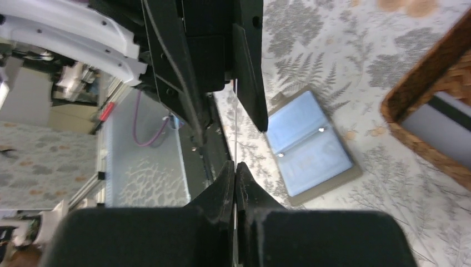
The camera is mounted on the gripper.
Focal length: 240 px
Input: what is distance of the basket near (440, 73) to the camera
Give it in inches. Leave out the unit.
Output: 10.3
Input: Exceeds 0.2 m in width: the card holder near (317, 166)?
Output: No.
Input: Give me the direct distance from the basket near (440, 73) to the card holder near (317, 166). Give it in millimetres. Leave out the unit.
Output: 170
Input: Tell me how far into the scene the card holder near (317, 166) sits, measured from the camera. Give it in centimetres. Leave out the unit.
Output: 31.9
